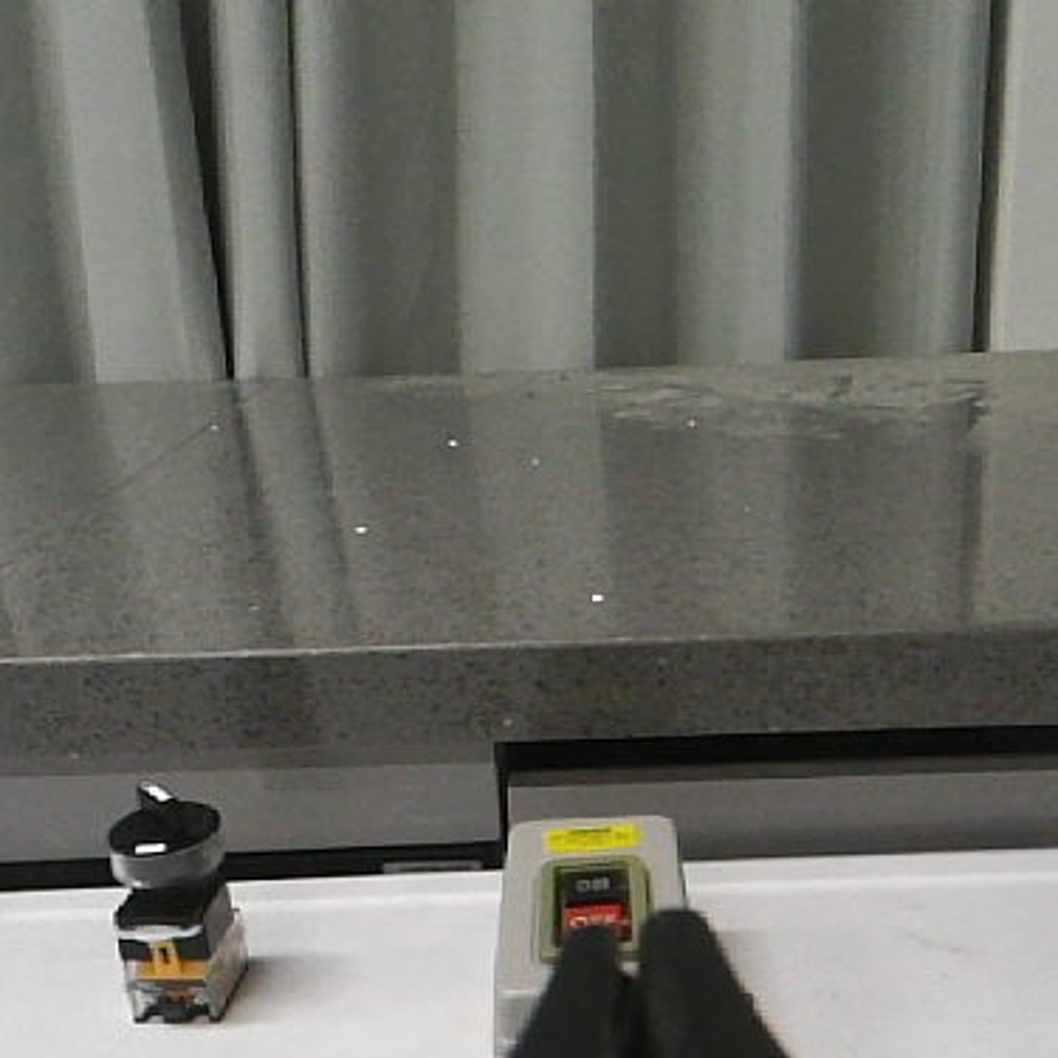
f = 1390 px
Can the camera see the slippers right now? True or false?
false
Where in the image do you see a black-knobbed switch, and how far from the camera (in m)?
(173, 907), 0.44 metres
